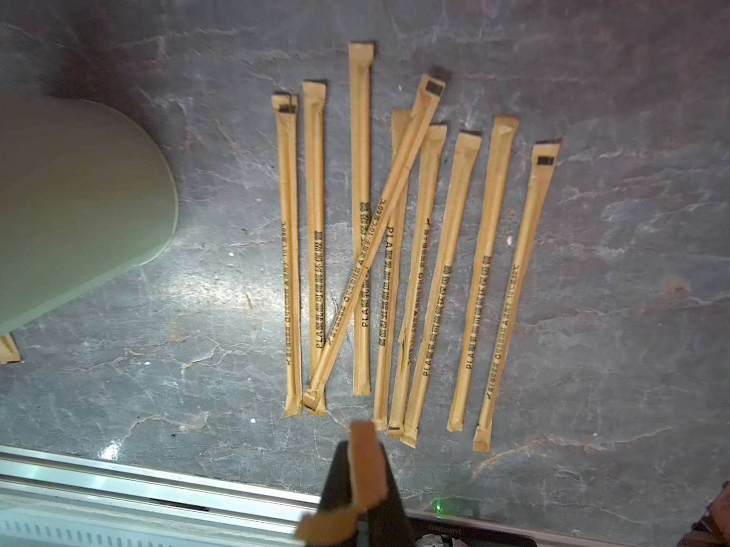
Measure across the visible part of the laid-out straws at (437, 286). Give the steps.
Physical size ~ 24.2 cm
Opposite edges: (404, 443), (470, 133)
Size in the image = sqrt((470 - 404)**2 + (443 - 133)**2) = 317 px
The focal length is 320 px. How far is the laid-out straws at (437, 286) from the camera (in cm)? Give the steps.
Depth = focal length * physical size / size in the image = 320 * 24.2 / 317 = 24.4 cm
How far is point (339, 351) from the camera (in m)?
0.267
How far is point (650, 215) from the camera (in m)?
0.224
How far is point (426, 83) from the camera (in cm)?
19.4
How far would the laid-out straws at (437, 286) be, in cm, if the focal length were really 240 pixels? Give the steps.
Depth = focal length * physical size / size in the image = 240 * 24.2 / 317 = 18.3 cm
